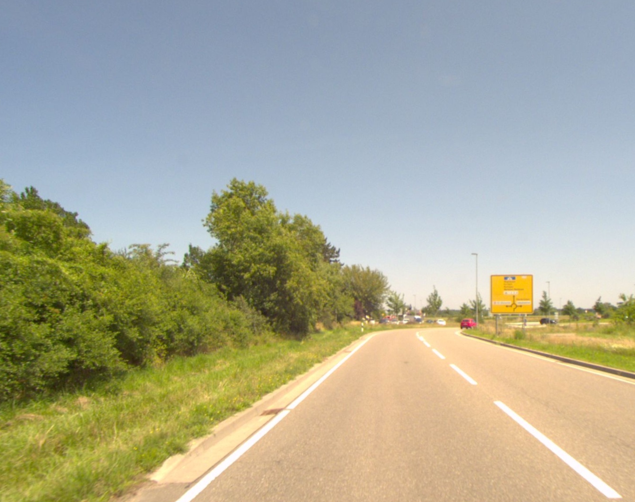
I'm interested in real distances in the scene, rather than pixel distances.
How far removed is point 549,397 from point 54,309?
9.74 meters

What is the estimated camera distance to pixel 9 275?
29.2 ft

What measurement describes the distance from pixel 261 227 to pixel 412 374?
61.5 feet

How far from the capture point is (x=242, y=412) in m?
7.00

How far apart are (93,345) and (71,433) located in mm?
3255

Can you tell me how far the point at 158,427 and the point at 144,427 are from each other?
20 cm

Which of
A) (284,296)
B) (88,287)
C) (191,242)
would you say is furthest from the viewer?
(191,242)

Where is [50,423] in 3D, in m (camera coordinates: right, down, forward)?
(-4.22, 2.82, 7.35)

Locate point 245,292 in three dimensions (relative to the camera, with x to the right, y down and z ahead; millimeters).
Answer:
(-4217, 2699, 27617)

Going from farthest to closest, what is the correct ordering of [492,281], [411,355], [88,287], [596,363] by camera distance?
[492,281] → [411,355] → [596,363] → [88,287]

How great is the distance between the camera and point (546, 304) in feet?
182

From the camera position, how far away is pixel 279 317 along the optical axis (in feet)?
92.0

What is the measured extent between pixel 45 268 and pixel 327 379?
21.3 feet

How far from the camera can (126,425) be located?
6643mm

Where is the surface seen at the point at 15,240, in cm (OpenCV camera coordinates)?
(-624, -9, 1049)

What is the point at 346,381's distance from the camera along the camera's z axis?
10.9 m

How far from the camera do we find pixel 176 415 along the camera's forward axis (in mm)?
7300

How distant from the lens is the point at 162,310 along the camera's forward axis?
14200 millimetres

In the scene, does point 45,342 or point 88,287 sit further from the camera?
point 88,287

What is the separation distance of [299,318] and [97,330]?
73.9ft

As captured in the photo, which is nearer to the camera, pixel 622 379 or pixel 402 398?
pixel 402 398

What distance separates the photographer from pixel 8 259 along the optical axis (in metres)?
9.50

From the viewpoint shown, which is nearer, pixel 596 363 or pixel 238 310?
pixel 596 363
